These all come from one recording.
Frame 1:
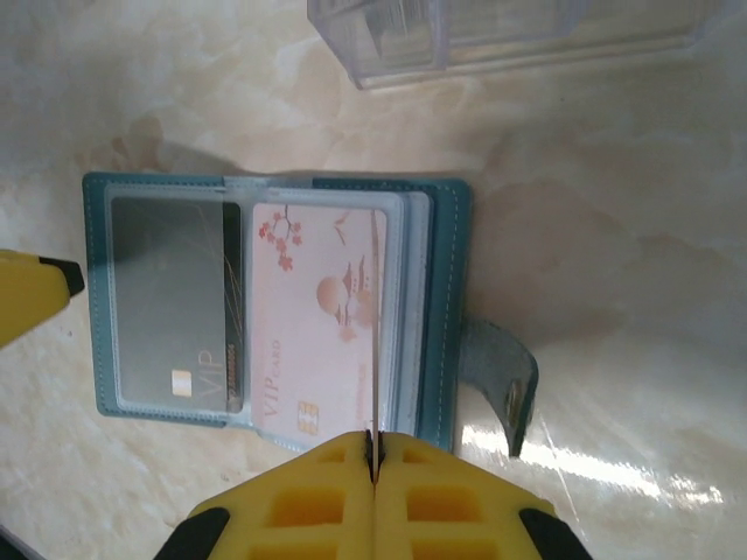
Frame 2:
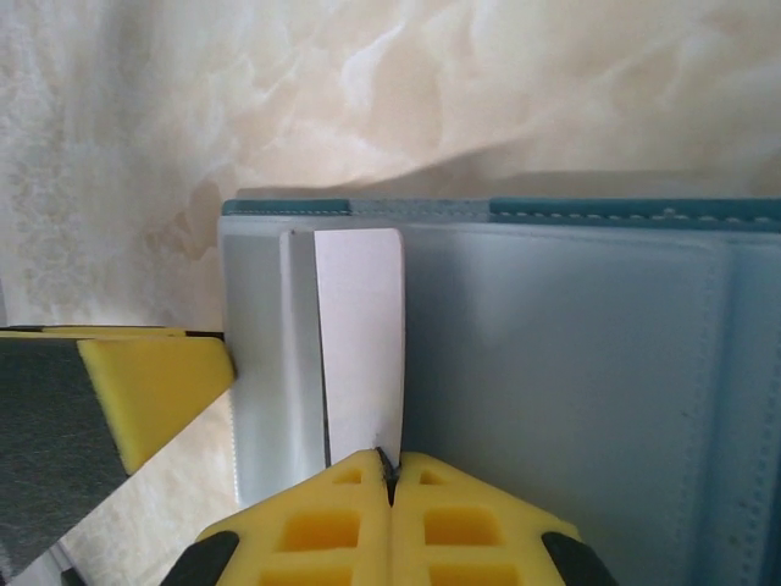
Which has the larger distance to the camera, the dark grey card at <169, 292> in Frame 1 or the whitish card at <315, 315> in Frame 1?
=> The dark grey card is deeper.
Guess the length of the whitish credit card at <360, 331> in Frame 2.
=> I'd put the whitish credit card at <360, 331> in Frame 2 at 4.1 cm.
